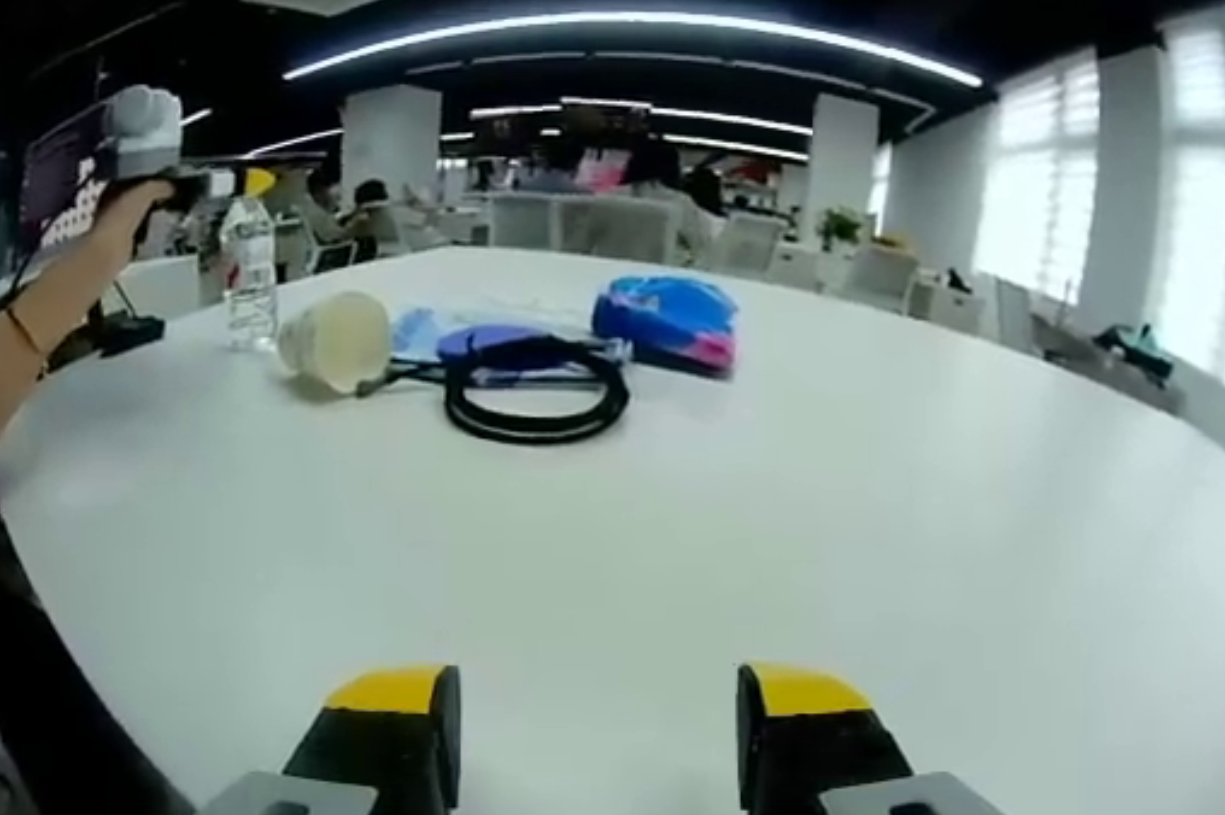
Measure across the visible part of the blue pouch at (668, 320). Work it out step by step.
Real span: about 12.8 cm
Endpoints: (595, 306), (734, 334)
Span in the image = sqrt((734 - 595)^2 + (334 - 306)^2) = 142 px
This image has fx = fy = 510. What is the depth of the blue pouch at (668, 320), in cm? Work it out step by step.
Depth = focal length * real span / span in the image = 510 * 12.8 / 142 = 46.0 cm
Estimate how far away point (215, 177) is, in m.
0.301
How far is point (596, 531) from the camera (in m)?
0.238
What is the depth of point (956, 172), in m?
3.422
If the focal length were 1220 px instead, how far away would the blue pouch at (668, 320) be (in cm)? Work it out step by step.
Depth = focal length * real span / span in the image = 1220 * 12.8 / 142 = 110.0 cm
